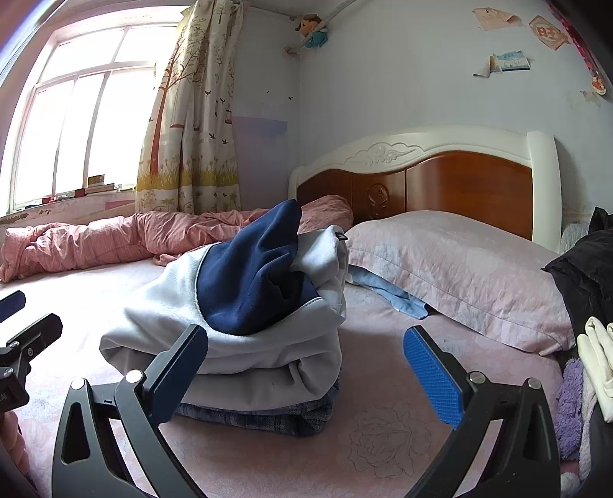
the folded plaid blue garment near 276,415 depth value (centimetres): 16
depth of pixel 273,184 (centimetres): 148
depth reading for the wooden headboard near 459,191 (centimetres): 64
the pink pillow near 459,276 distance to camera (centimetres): 32
